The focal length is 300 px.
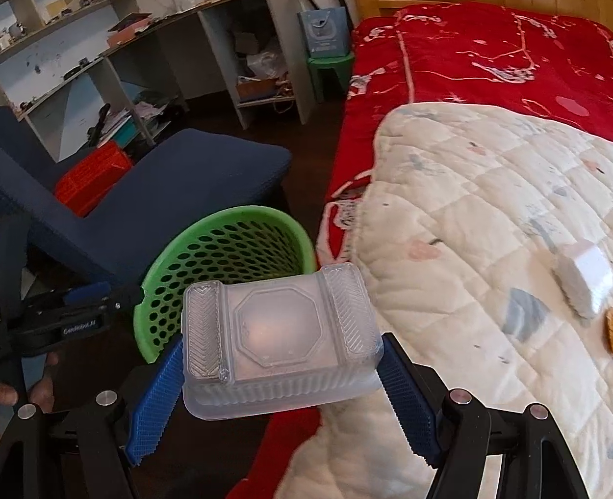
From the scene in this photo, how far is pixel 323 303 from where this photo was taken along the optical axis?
114 millimetres

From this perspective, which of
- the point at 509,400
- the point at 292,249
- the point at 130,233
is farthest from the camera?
the point at 130,233

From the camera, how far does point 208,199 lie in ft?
1.682

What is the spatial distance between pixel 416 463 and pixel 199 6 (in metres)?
1.704

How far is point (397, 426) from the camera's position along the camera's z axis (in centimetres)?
15.6

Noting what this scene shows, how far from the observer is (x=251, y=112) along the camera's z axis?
1565 mm

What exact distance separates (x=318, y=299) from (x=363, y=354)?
0.027 metres

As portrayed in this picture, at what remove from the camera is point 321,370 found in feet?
0.325

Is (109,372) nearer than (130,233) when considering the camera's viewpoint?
No

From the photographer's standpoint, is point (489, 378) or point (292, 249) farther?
point (292, 249)

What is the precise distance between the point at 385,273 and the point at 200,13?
4.970ft

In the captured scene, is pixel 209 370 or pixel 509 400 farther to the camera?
pixel 509 400

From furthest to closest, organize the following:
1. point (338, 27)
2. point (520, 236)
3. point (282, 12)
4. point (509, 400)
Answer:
point (338, 27) → point (282, 12) → point (520, 236) → point (509, 400)

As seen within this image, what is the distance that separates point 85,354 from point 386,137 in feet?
3.973

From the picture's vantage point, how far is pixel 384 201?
29.0 cm

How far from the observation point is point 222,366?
0.319 feet

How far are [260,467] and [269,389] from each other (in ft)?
0.600

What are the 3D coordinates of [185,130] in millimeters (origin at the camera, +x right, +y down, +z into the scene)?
(-329, -334, 745)

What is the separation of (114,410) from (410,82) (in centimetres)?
64.7

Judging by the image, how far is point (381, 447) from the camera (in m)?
0.151

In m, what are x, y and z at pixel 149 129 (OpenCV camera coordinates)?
(-1.066, -0.842, 1.774)

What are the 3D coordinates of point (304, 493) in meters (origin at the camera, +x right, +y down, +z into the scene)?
(0.003, 0.165, 0.156)

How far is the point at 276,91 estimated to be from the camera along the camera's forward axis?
1.406 m
